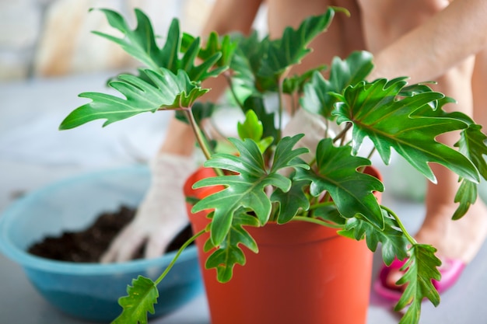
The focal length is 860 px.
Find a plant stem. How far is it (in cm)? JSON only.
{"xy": [200, 137], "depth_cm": 100.2}
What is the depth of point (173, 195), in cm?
134.4
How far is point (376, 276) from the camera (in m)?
1.30
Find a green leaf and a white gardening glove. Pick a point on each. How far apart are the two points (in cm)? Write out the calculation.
Green leaf: at (137, 98), depth ≈ 91.3 cm
White gardening glove: at (155, 211), depth ≈ 132.9 cm
Offset in the image plane ≈ 14.6 cm
Depth offset = 132.9 − 91.3 = 41.6 cm
Distance = √(offset in the image plane² + depth offset²) = √(14.6² + 41.6²) = 44.1 cm
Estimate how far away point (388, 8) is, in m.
1.25
